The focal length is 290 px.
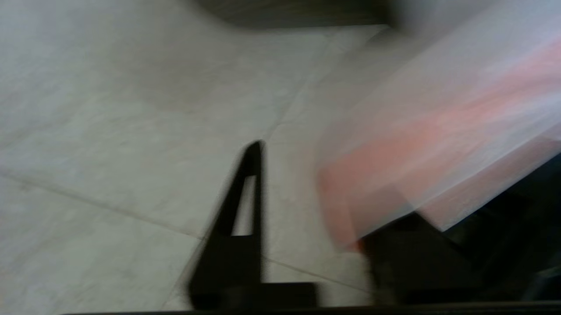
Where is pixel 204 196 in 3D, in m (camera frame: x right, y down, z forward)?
(-0.094, 0.046, 0.356)

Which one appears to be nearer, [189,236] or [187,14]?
[187,14]

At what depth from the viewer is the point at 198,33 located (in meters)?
0.30

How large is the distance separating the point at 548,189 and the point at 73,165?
524mm

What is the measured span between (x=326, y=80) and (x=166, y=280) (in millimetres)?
337

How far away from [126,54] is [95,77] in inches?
1.43

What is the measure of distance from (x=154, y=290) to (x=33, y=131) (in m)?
0.23

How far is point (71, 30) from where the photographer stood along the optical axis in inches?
10.04

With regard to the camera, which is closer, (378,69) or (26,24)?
(26,24)

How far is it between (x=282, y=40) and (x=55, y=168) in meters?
0.28

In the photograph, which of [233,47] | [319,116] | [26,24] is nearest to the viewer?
[26,24]

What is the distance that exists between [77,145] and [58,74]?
0.07m

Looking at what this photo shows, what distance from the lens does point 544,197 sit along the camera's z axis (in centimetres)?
32.3

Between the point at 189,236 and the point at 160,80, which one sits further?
the point at 189,236

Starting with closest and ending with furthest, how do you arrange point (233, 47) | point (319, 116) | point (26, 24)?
point (26, 24) → point (233, 47) → point (319, 116)

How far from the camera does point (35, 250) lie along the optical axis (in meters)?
0.30

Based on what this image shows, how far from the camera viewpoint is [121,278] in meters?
0.34

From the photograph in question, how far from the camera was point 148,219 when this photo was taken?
33.6cm

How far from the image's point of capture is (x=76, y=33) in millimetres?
257

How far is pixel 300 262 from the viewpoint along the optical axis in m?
0.45

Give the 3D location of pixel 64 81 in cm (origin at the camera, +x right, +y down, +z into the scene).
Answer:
(-20.1, -7.4, 26.4)

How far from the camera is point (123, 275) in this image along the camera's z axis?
344 millimetres

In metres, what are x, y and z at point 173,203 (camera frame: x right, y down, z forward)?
(-0.128, 0.052, 0.342)
